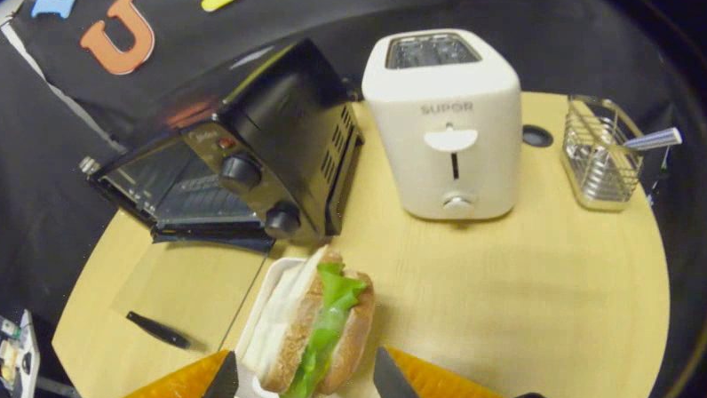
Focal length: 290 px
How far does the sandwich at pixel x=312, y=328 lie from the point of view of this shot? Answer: approx. 133 mm
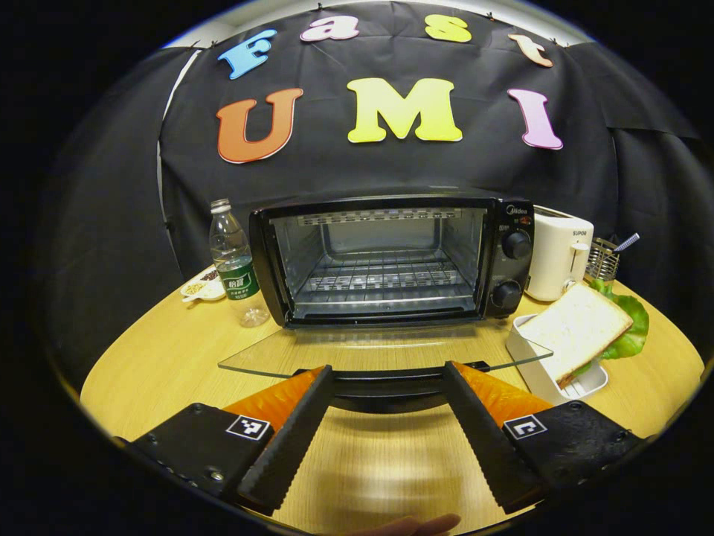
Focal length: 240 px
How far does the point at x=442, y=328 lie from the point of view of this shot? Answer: approx. 307 mm
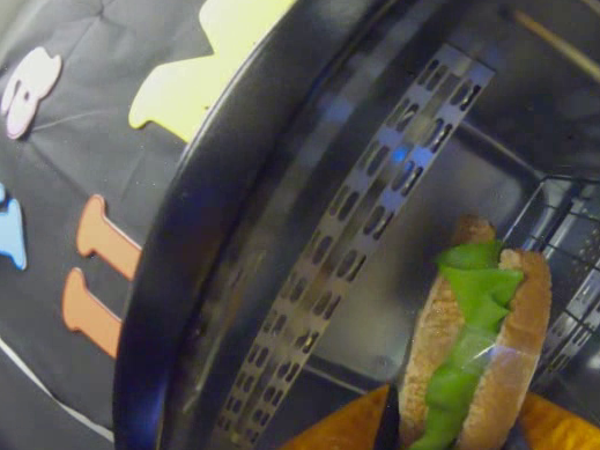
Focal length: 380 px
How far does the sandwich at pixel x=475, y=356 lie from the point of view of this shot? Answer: approx. 85 mm
